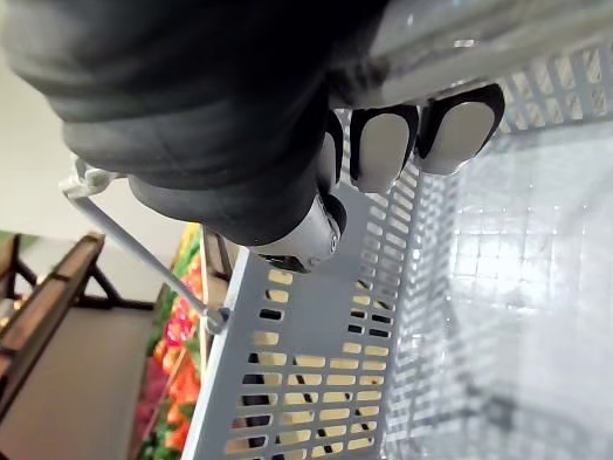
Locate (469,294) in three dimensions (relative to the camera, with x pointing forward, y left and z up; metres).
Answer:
(0.295, -0.137, -0.054)

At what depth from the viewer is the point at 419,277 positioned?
0.320 m

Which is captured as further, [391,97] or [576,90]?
[576,90]

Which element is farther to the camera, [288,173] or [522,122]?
[522,122]

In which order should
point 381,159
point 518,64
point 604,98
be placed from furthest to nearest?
point 604,98, point 381,159, point 518,64

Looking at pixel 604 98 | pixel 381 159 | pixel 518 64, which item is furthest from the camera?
pixel 604 98

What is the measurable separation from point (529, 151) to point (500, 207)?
49 millimetres

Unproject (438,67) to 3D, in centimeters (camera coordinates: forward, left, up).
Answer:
(6.3, -2.4, 2.9)

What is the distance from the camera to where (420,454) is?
11.08 inches

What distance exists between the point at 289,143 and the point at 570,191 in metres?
0.275

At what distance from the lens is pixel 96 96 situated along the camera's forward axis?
0.051 m

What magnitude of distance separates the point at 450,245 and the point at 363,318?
0.104m

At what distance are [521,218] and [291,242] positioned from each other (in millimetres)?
249

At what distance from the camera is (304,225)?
3.78 inches

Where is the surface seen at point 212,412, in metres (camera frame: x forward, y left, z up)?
(0.207, 0.054, -0.106)

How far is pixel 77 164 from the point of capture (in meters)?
0.105

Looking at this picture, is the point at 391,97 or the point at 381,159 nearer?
the point at 391,97

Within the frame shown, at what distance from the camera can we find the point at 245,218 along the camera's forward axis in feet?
0.253

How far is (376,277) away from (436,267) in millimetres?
60

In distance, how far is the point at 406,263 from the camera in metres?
0.322

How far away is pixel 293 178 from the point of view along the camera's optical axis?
0.072 metres

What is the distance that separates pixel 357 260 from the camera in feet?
0.930

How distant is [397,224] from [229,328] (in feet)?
0.581
